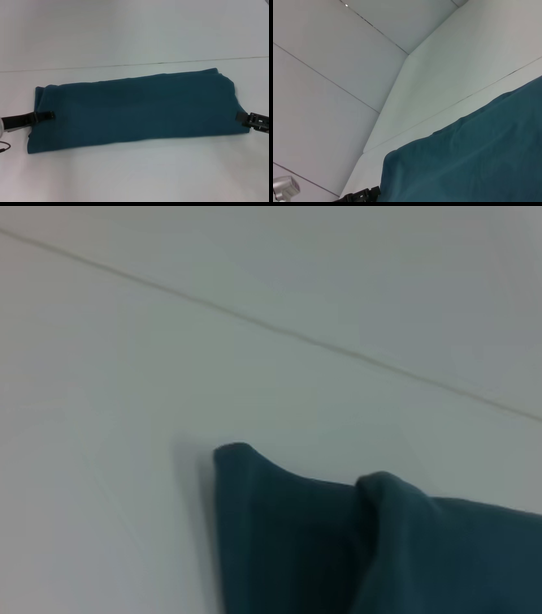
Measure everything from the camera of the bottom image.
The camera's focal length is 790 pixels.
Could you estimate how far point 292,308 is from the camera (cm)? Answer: 35.2 cm
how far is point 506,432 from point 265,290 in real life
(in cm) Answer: 12.7 cm
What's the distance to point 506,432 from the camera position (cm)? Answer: 36.9 cm
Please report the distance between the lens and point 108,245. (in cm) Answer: 31.9 cm
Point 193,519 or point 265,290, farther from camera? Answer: point 265,290
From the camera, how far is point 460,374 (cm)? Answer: 38.5 cm
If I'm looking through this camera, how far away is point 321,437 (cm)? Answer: 30.3 cm
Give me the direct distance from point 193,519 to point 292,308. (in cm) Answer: 13.7 cm
